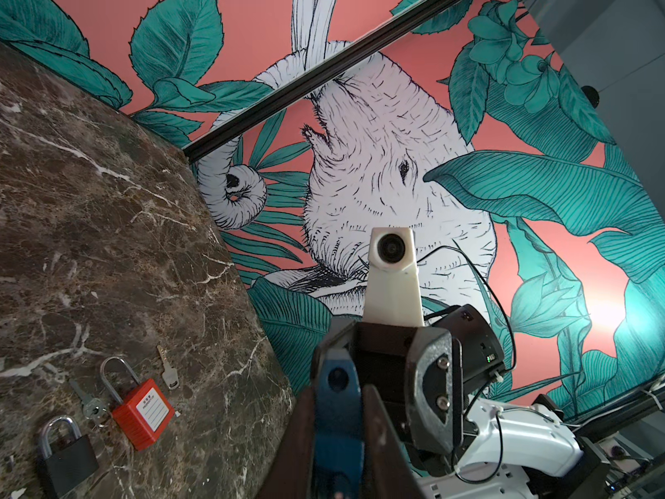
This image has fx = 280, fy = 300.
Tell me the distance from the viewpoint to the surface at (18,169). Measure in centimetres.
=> Roughly 29.3 centimetres.
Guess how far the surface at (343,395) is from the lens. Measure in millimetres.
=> Roughly 84 millimetres.
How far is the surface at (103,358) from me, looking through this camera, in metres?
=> Roughly 0.287 metres.
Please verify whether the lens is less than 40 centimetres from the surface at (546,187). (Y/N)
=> N.
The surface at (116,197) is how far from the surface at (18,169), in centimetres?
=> Roughly 11.7 centimetres.
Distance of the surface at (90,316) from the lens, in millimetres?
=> Roughly 295 millimetres.
